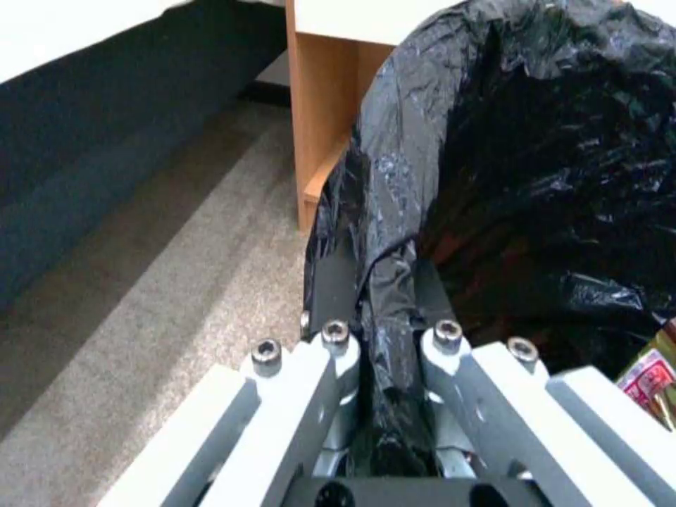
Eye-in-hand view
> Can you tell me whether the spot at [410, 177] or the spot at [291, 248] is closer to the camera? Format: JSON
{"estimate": "spot at [410, 177]"}
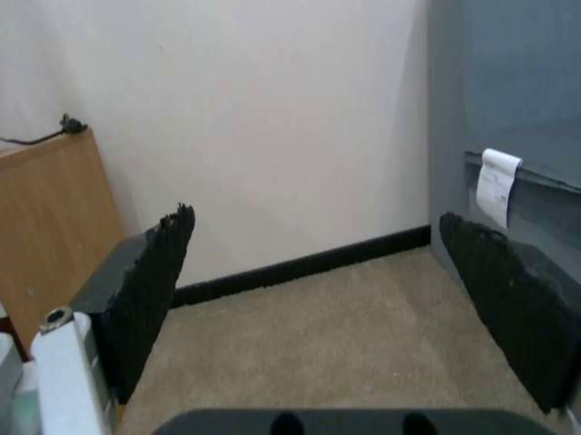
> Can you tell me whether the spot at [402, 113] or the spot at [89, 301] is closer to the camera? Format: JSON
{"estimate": "spot at [89, 301]"}
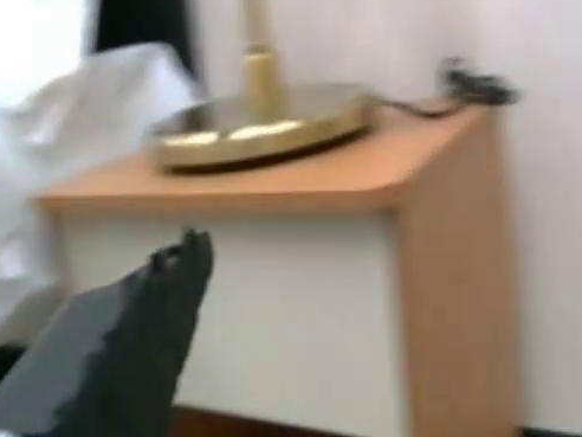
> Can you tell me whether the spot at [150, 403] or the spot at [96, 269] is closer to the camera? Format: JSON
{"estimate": "spot at [150, 403]"}
